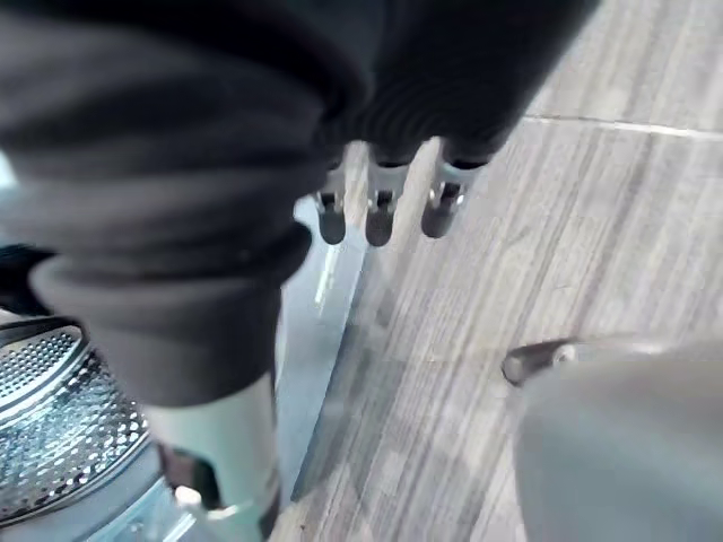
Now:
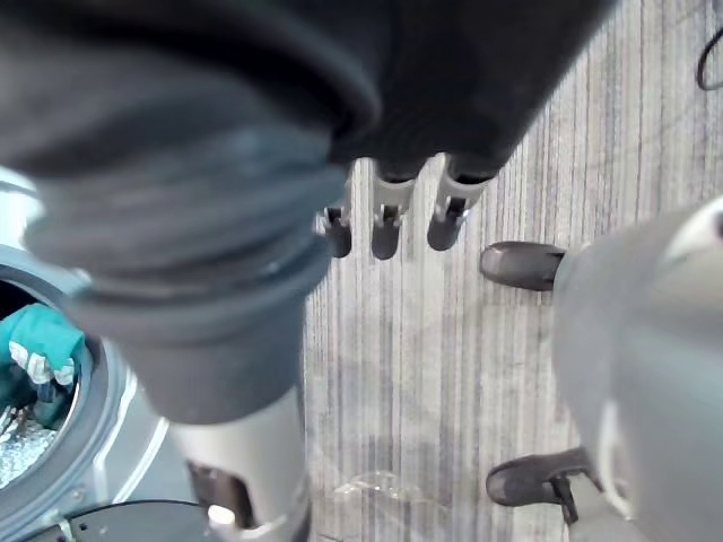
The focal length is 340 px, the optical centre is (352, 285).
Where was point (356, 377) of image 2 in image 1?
[443, 464]
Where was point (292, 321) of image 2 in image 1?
on the gripper
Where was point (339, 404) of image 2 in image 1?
[410, 484]
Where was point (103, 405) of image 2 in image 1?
hidden
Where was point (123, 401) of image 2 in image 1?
hidden
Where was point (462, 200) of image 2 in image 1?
on the gripper
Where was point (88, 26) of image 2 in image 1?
on the gripper
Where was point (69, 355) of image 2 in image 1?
hidden
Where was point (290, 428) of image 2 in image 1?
on the gripper
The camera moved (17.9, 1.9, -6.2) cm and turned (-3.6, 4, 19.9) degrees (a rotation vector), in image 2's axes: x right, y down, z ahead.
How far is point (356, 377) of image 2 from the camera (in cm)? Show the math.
Same point in image 1: (443, 464)
Lens distortion: small
Corrected for the turn = (443, 464) rotated by (3.6, -4, -19.9) degrees = (465, 399)
Disparity in x = 465 - 356 = 109 px
Pixels from centre = 465 - 352 = 113 px
Depth = (focal length × move right - pixels from centre × move ahead) / disparity = (340 × 17.9 - 113 × (-6.2)) / 109 = (6086 - (-700.6)) / 109 = 6786.6 / 109 = 62.3 cm
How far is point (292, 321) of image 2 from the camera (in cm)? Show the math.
Same point in image 1: it moves with the camera, so can't triangulate
Estimated depth ≈ 6.2 cm
